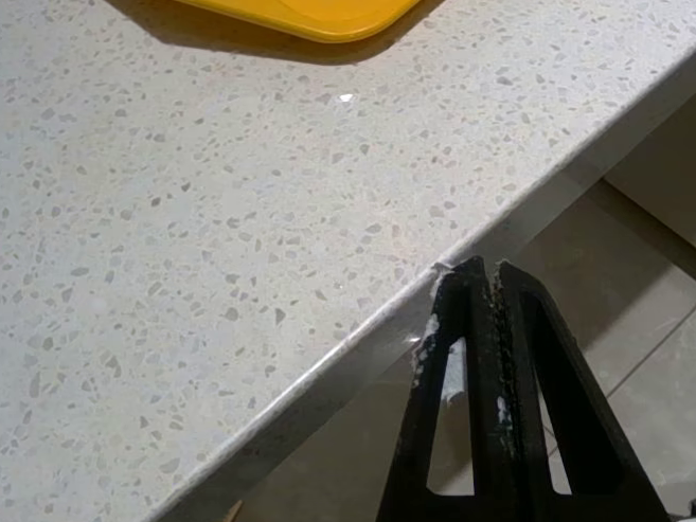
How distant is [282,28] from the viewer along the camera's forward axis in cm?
25.3

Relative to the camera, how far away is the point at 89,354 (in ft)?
0.725

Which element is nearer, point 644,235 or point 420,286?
point 420,286

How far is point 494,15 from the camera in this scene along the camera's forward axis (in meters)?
0.266

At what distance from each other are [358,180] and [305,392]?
0.075 m

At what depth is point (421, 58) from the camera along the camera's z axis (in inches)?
10.25

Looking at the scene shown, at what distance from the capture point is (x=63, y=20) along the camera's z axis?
29.8 centimetres

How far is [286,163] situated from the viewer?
245mm

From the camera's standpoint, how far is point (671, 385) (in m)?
0.993

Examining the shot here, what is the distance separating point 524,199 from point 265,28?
0.410 feet

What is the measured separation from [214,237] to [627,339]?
0.948m

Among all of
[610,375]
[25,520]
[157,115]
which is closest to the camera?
[25,520]

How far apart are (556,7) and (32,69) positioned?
0.203m

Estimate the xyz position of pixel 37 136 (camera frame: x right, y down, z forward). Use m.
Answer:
(-0.111, -0.045, 0.269)

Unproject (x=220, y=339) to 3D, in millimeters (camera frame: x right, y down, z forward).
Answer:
(-38, 24, 216)

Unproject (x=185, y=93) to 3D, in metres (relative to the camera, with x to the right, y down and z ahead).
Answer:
(-0.058, -0.061, 0.268)

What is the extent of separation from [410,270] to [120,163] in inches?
4.44

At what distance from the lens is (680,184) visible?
0.941 metres

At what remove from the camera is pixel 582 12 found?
26.1 centimetres

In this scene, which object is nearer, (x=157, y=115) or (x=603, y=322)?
(x=157, y=115)

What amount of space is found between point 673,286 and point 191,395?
3.425 ft

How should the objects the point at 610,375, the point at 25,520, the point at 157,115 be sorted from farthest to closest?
the point at 610,375, the point at 157,115, the point at 25,520
